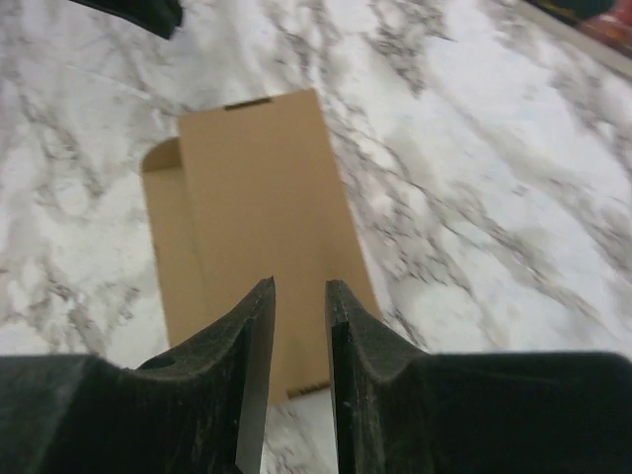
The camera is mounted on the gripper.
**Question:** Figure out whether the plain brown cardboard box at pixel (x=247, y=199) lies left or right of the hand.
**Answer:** left

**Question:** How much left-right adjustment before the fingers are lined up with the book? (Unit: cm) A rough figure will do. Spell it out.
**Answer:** twenty-two centimetres right

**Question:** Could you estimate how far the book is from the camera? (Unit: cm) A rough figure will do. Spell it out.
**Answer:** twenty-eight centimetres

